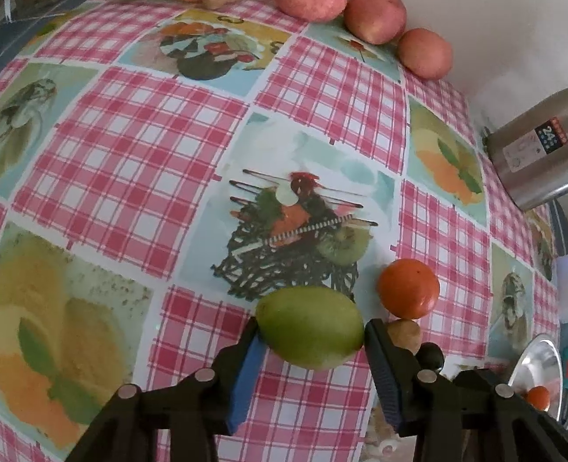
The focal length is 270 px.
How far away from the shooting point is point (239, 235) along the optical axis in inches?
5.53

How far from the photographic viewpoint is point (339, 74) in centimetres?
20.8

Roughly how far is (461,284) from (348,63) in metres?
0.226

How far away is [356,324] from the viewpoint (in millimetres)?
104

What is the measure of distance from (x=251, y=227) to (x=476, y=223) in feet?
0.686

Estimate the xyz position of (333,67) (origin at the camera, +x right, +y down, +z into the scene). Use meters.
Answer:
(0.041, -0.149, 0.210)

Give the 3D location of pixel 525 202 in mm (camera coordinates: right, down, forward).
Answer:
(321, -47, 254)

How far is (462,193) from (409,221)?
0.090 m

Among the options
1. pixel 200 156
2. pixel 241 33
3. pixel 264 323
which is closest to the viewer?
pixel 264 323

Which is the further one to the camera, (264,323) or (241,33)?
(241,33)

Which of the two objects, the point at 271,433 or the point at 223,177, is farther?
the point at 223,177

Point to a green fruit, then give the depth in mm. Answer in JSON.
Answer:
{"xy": [312, 327], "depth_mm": 99}

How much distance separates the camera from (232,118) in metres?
0.161

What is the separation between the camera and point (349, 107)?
7.73 inches

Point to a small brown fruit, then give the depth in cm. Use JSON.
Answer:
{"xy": [404, 335], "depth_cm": 12.9}

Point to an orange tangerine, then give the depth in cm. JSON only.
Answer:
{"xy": [408, 289], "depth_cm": 13.0}

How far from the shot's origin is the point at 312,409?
4.72 inches

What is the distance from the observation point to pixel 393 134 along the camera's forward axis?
203 mm

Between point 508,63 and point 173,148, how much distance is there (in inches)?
17.52

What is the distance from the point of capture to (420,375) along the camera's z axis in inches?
2.71
